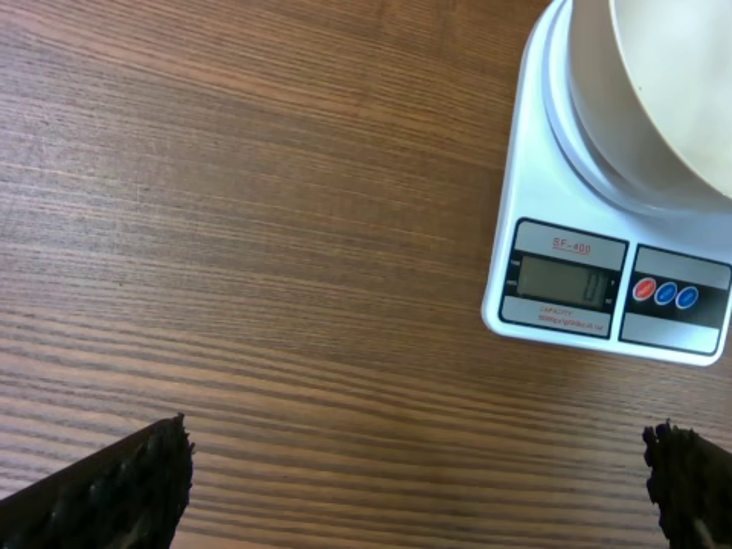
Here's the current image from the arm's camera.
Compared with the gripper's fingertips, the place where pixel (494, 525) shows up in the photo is lower.
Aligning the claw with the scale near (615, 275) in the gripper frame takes 10.0 cm to the right and 4.6 cm down.
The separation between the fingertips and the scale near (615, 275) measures 20.5 cm.
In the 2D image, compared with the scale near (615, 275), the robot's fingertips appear lower.
